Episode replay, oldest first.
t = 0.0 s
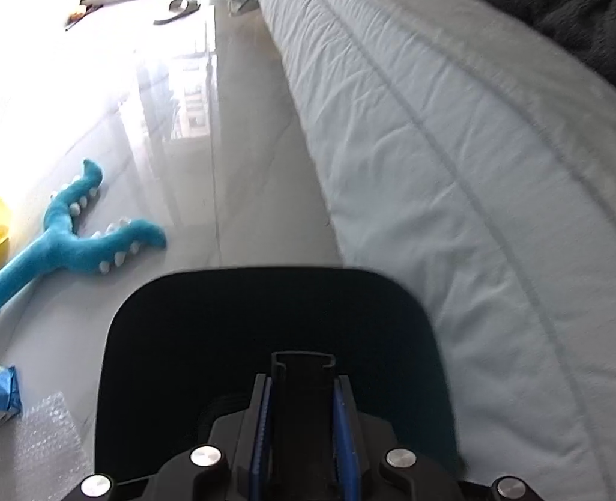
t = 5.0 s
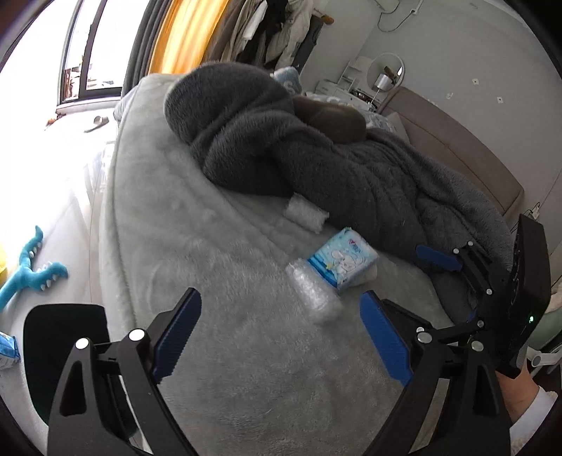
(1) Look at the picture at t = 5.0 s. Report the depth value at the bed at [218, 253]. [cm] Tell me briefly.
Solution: 20.9 centimetres from the camera.
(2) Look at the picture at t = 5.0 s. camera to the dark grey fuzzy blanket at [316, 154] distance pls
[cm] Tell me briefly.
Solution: Depth: 27.0 centimetres.
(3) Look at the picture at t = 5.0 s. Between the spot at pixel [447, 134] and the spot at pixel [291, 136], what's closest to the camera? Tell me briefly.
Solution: The spot at pixel [291, 136] is the nearer one.
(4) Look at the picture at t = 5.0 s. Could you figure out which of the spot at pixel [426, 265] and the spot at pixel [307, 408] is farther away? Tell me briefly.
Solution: The spot at pixel [426, 265] is the more distant one.
